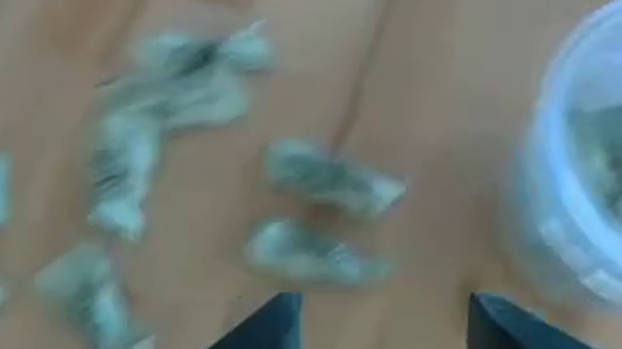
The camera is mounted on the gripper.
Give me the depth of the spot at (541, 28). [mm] Somewhere near 300mm.
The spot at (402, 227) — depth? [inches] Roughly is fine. About 10in from the camera.
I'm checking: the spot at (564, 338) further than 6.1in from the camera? No.
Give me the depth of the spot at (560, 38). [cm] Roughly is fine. About 30cm from the camera.
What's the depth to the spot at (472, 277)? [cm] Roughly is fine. Around 25cm.
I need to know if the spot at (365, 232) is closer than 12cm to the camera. No.
